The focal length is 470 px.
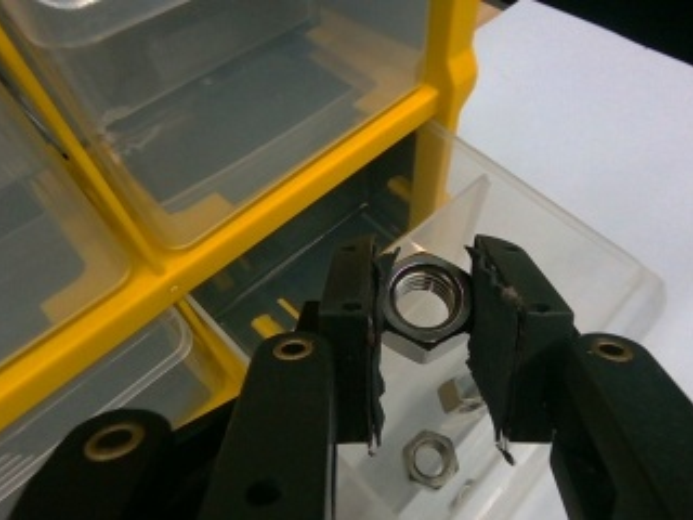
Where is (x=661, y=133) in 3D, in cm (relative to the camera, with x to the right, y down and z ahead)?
(23.5, -9.5, 33.2)

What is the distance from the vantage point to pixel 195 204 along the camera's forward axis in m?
0.140

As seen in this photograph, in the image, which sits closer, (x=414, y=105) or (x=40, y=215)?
(x=40, y=215)

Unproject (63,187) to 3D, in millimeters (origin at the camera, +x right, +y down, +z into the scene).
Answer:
(-64, -17, 112)

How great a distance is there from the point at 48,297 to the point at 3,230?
2.3 cm

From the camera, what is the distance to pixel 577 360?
6.8 cm

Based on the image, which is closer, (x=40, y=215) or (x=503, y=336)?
(x=503, y=336)

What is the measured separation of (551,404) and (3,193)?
11.7 centimetres

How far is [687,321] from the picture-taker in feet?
0.814

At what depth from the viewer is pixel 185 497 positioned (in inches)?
2.51

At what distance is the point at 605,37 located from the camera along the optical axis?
15.86 inches

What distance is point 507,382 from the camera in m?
0.078

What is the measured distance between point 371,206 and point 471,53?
10.8 centimetres

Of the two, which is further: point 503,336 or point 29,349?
point 29,349

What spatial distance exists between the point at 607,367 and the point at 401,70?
0.138 meters

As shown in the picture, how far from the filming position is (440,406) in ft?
0.756

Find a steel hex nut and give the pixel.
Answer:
(425, 300)

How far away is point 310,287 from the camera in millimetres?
249
